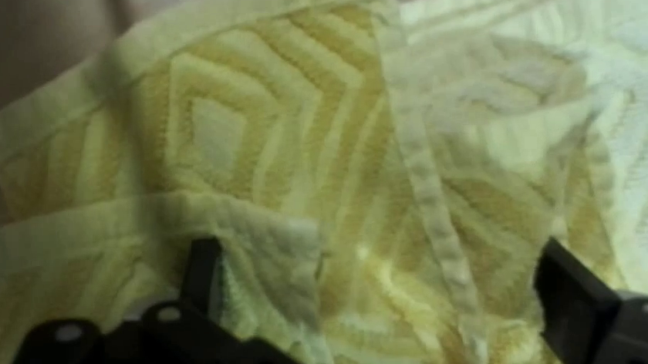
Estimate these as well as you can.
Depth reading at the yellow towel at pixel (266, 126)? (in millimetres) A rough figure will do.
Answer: ~152mm
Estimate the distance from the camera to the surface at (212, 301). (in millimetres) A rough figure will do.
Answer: ~129mm
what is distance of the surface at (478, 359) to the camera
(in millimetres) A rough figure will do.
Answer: ~155mm
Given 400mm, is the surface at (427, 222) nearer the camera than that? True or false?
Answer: true
